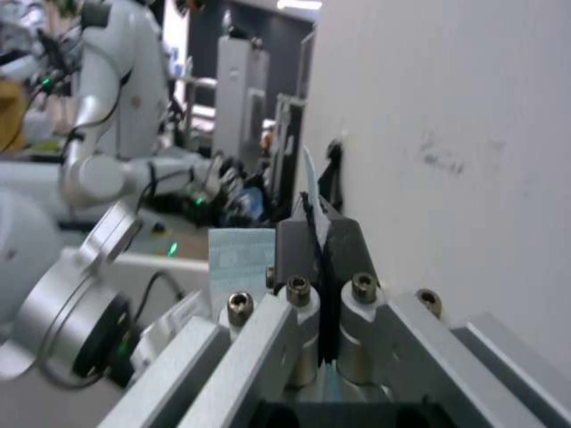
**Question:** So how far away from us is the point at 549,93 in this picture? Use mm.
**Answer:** 351mm

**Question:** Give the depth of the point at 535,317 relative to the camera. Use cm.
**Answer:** 34.8cm

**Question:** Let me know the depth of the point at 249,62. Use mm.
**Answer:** 2832mm

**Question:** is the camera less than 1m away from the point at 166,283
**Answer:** yes

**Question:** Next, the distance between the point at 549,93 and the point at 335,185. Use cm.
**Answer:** 71.0cm

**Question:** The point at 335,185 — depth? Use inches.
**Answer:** 41.2in

